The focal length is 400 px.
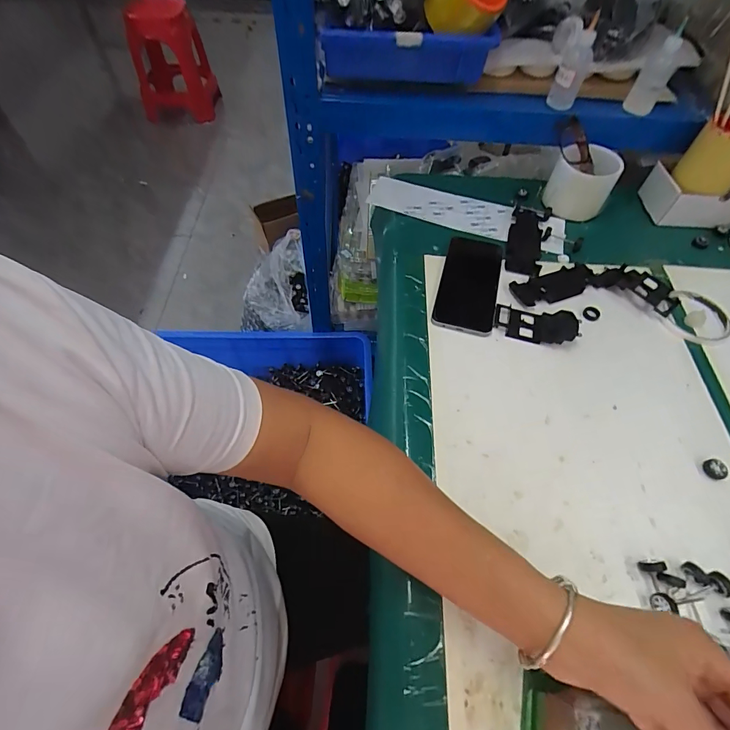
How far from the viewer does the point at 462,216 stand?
0.600 meters

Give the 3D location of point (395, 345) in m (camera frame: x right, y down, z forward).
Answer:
(0.037, -0.024, 0.473)

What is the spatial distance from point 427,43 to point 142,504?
1.943 feet

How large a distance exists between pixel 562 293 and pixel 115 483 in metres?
0.517

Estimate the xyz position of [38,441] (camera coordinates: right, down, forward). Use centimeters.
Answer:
(-13.9, 3.3, 16.9)

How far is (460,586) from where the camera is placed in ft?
0.900

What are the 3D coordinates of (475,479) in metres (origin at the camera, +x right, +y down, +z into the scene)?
(0.108, 0.111, 0.387)

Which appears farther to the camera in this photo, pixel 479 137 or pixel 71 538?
pixel 479 137

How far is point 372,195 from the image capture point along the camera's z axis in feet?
1.968

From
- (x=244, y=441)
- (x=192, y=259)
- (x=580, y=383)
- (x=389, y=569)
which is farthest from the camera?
(x=192, y=259)

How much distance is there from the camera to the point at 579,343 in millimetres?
470

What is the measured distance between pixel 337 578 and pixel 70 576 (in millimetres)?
414

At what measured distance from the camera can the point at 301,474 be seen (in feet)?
1.036

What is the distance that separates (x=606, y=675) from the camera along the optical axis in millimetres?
219

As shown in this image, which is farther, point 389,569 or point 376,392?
point 376,392

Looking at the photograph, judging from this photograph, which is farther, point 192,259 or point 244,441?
point 192,259

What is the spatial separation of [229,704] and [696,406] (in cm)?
53.6

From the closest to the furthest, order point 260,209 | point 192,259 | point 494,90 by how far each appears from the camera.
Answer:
1. point 494,90
2. point 260,209
3. point 192,259

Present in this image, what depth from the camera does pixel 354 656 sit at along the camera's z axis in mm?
675

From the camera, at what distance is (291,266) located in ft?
4.099

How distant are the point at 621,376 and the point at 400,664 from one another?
1.234 ft

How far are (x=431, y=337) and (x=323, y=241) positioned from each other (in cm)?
40.4

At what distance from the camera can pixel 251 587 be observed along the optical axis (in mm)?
396
